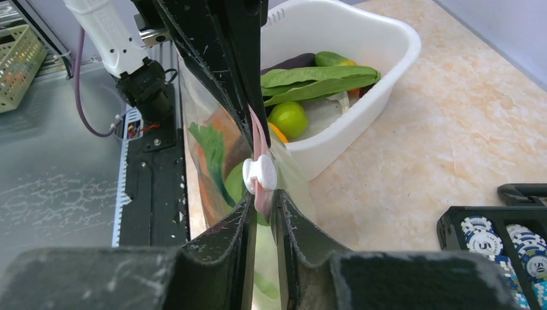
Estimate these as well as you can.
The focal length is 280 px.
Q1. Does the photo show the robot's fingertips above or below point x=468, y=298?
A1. above

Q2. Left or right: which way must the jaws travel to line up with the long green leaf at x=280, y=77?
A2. right

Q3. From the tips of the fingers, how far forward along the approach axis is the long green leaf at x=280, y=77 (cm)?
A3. 35.6

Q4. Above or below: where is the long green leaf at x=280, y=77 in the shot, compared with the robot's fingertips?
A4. above

